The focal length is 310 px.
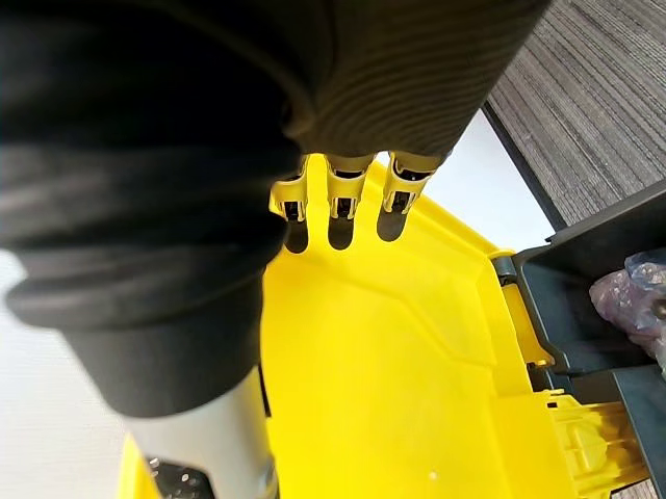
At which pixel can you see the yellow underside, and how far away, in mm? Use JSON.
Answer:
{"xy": [395, 352], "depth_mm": 242}

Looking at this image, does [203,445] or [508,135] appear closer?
[203,445]

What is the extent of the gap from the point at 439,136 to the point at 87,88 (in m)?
0.074

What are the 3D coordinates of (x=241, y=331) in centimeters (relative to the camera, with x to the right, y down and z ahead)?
(-1.6, 1.3, 6.0)

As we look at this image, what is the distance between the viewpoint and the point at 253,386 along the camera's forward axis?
6.6 cm

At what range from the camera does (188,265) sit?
0.164 feet

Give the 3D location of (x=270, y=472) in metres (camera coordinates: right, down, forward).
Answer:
(-0.012, 0.049, 0.073)

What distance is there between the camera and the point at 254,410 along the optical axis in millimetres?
68

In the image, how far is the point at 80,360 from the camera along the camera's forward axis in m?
0.054

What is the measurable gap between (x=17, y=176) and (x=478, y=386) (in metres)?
0.316

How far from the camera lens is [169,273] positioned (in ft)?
0.160

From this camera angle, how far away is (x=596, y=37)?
614 millimetres

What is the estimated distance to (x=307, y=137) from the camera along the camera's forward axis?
0.073 m

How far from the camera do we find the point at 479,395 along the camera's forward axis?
0.887 feet

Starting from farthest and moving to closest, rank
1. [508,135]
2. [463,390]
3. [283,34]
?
[508,135] → [463,390] → [283,34]

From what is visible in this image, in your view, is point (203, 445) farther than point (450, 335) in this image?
No

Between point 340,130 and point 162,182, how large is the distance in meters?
0.043

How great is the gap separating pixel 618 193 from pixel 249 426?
0.747m
